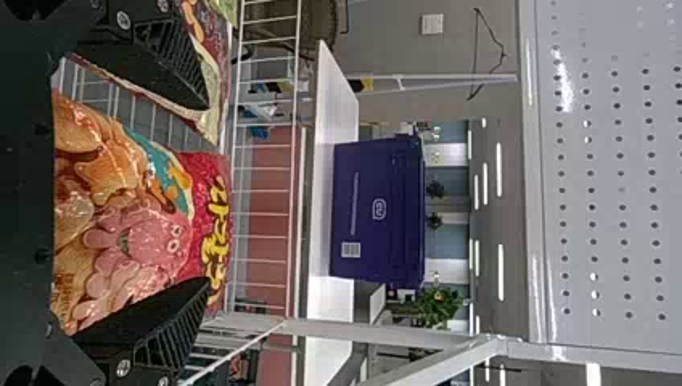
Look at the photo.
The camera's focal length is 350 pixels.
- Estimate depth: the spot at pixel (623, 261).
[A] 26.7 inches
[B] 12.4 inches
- B
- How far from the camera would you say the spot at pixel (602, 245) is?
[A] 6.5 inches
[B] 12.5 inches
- B
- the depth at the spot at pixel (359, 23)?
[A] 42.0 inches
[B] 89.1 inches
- B
